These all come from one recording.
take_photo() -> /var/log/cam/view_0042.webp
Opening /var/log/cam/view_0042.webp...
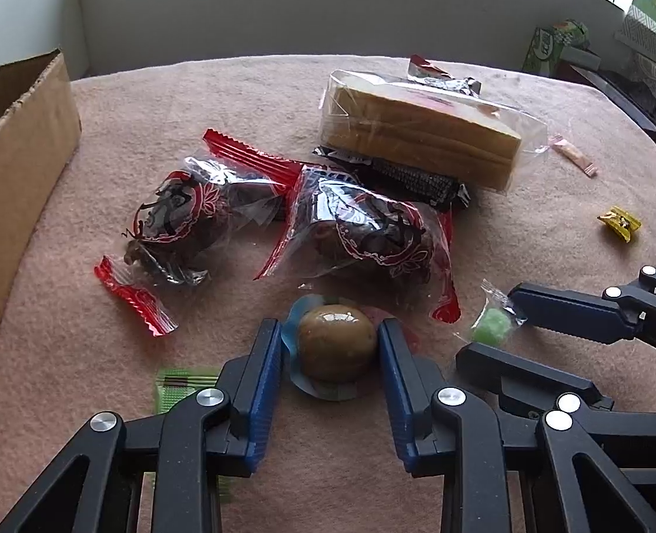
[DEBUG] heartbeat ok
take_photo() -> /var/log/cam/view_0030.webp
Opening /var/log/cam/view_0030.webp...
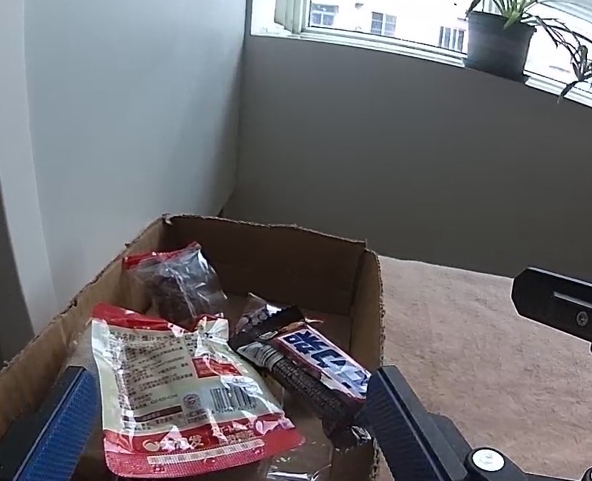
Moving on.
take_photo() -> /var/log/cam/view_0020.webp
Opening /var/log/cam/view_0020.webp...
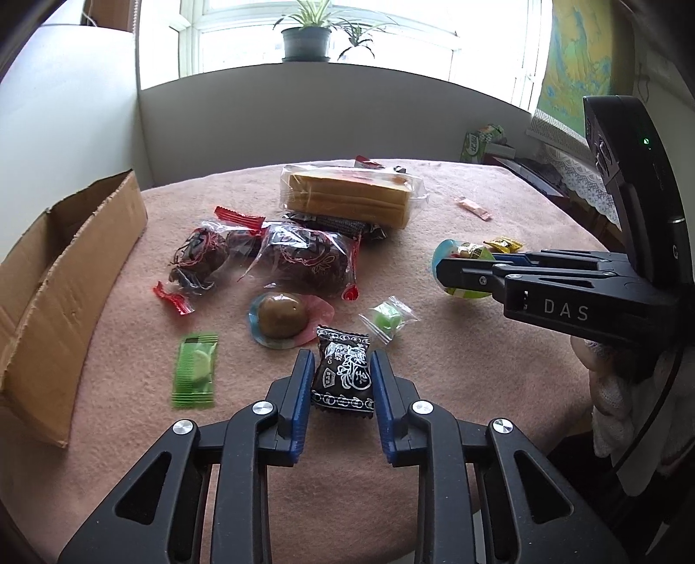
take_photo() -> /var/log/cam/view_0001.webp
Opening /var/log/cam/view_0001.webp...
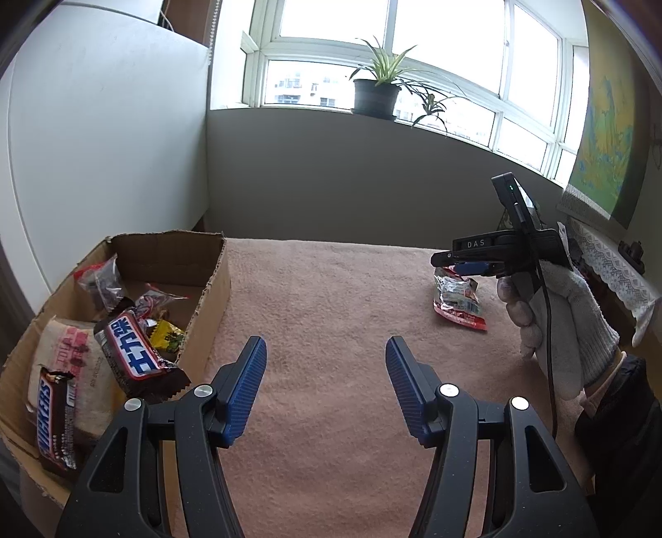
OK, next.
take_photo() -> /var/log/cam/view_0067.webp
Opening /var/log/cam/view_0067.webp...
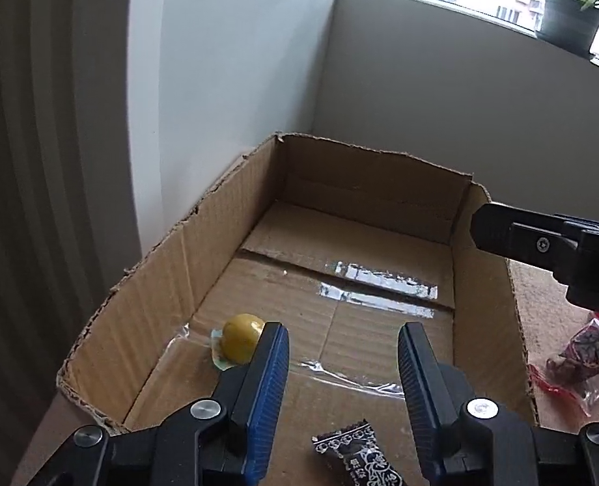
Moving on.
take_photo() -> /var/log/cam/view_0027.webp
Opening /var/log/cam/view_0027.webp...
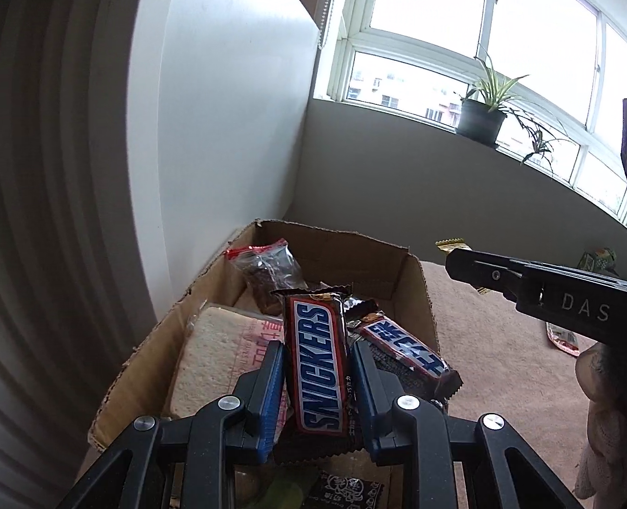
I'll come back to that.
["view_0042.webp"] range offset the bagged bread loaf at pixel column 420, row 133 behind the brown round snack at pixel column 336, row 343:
0.046m
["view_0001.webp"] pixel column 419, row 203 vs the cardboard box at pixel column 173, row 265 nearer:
the cardboard box at pixel column 173, row 265
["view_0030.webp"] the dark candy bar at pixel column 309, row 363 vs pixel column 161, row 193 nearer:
the dark candy bar at pixel column 309, row 363
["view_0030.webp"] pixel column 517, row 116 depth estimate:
0.773m
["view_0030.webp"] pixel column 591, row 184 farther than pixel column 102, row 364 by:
0.635m
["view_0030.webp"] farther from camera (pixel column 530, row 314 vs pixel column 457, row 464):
pixel column 530, row 314
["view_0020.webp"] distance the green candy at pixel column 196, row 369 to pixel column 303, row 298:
0.076m
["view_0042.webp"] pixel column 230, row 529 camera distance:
0.087m
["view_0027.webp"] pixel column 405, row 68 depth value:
1.228m
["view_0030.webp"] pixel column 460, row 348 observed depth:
0.330m
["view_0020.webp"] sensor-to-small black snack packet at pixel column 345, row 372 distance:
0.113m
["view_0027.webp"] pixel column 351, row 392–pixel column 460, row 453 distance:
0.049m
